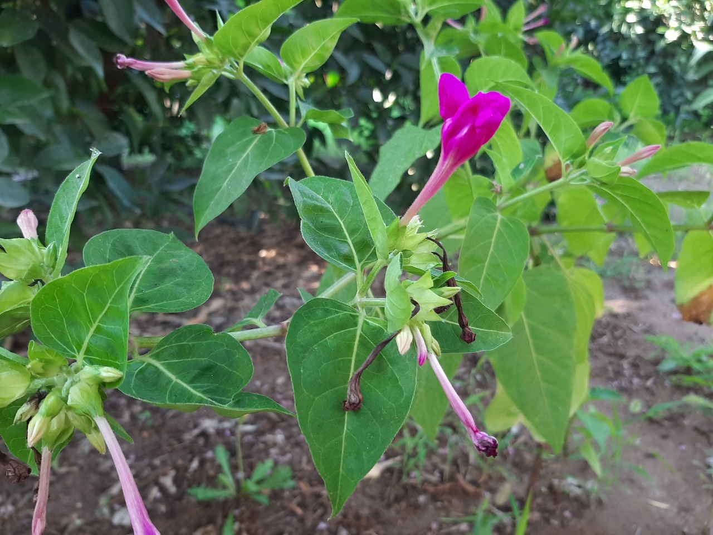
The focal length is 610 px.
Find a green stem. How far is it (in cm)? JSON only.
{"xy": [236, 335], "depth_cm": 20.1}
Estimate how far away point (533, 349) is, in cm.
32.0
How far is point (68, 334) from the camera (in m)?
0.16
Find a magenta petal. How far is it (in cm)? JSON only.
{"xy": [451, 95], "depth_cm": 19.1}
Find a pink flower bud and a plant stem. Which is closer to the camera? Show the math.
Pink flower bud: at (167, 74), depth ≈ 23.8 cm
Plant stem: at (274, 116), depth ≈ 26.3 cm
Comparison: 23.8 < 26.3
Closer: pink flower bud
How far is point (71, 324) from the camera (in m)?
0.16
